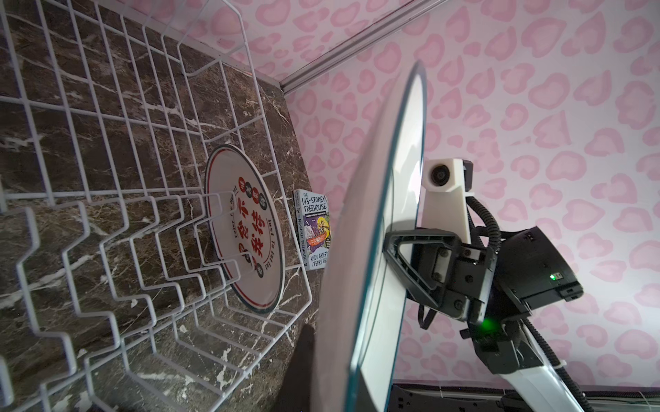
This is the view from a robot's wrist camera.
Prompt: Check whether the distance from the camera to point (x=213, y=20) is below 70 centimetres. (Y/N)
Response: Y

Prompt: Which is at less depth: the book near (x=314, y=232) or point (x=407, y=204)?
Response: point (x=407, y=204)

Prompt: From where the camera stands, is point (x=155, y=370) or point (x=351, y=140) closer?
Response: point (x=155, y=370)

